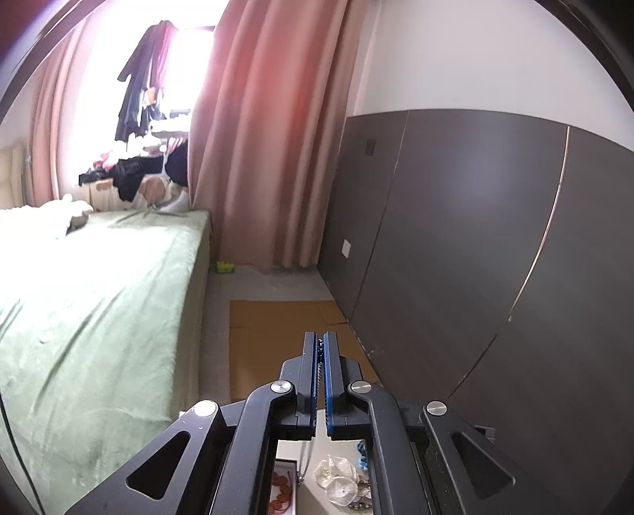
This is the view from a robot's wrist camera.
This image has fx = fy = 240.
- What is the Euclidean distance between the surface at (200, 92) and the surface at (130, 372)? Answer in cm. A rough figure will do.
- Somewhere around 146 cm.
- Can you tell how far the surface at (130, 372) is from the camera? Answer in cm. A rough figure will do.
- I'd say 40 cm.
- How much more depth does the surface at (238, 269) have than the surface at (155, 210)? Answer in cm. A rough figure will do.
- I'd say 46 cm.
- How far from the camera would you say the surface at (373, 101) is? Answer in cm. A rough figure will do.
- Roughly 116 cm from the viewpoint.
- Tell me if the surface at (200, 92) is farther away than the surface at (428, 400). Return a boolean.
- true
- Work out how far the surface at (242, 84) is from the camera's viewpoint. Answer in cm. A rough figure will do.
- Roughly 109 cm.
